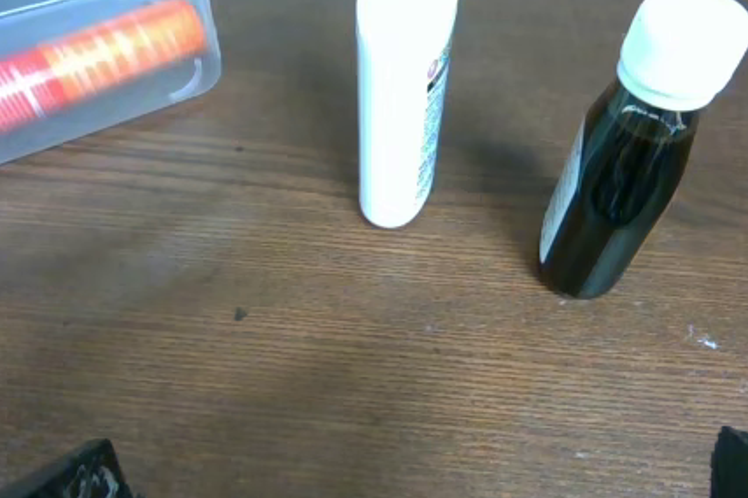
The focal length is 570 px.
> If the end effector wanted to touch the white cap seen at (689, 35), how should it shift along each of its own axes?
3.0 in right; 2.5 in up; 3.5 in forward
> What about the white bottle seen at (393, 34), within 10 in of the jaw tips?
Yes
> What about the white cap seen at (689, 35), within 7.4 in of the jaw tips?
Yes
